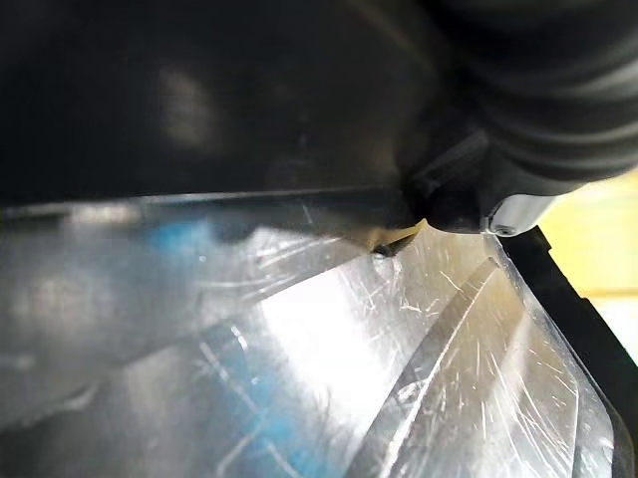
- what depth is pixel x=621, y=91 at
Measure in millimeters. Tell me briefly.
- 49 millimetres, roughly.
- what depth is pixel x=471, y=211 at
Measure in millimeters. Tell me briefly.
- 126 millimetres, roughly.
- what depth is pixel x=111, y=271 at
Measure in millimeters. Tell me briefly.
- 72 millimetres, roughly.
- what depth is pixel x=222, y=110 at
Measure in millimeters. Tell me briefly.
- 87 millimetres, roughly.
